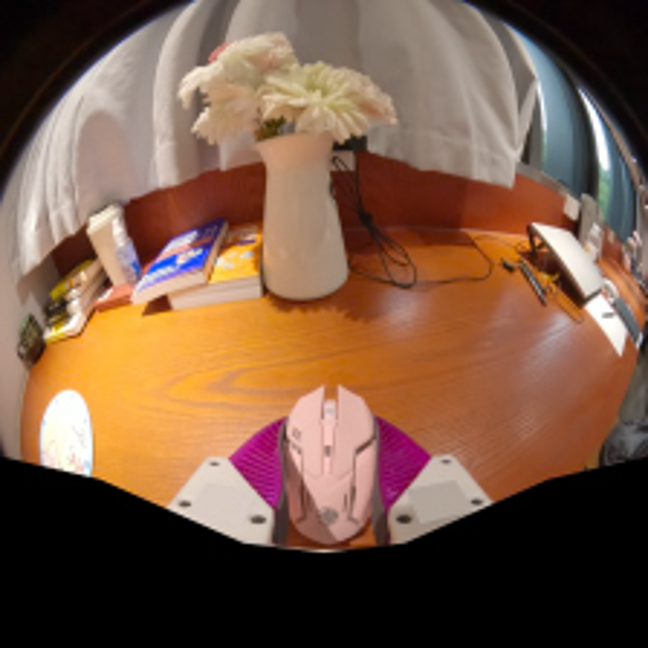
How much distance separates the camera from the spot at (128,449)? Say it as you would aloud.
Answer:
Eighteen centimetres.
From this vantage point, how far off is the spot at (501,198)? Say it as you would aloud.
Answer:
Fifty centimetres.
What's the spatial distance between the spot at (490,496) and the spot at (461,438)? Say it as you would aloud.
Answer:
Seven centimetres.
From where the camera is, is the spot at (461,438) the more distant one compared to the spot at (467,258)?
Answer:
No.
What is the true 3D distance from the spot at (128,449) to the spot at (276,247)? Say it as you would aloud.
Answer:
Thirty-one centimetres.
